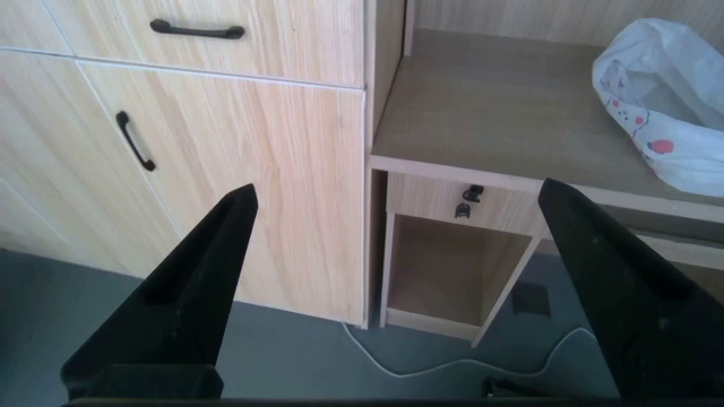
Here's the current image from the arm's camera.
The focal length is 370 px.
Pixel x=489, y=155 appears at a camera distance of 59.4 cm.
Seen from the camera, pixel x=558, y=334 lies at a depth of 111.4 cm.
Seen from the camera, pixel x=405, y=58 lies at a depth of 78.0 cm.
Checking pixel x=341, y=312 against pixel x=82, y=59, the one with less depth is pixel x=82, y=59.
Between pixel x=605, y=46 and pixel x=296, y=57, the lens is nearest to pixel x=296, y=57.
